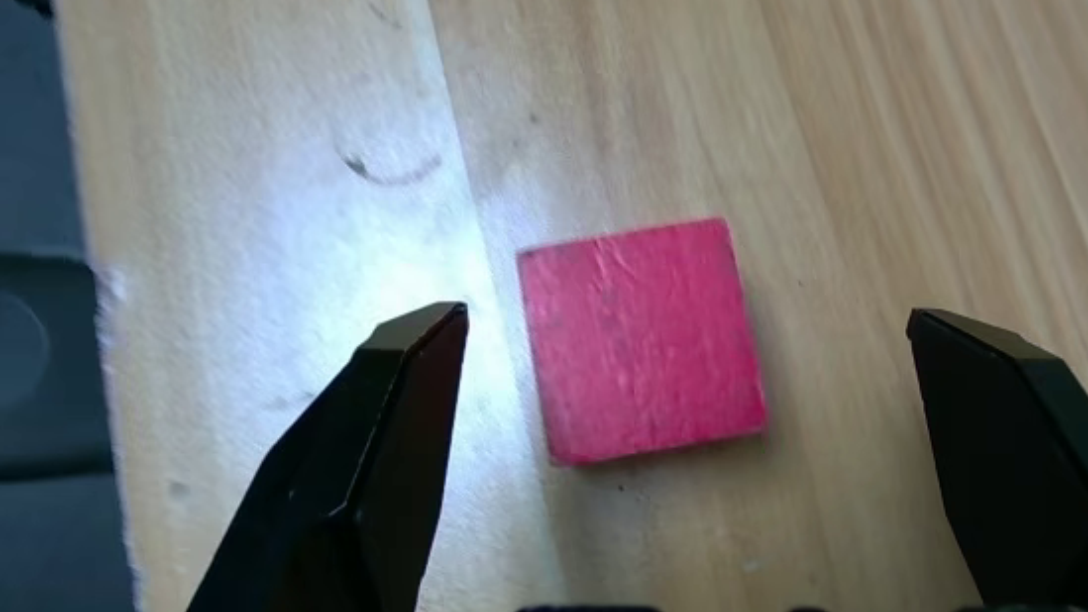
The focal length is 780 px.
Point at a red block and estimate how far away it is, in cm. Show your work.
Position in the image: (643, 341)
Endpoints: (624, 233), (661, 450)
Size in pixels = √((661 - 624)² + (450 - 233)²) = 220 px
Actual size ≈ 4.0 cm
Depth = focal length × actual size / size in pixels = 780 × 4.0 / 220 = 14.2 cm
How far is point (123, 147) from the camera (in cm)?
18.5
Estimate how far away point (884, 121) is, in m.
0.185
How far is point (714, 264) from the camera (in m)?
0.144
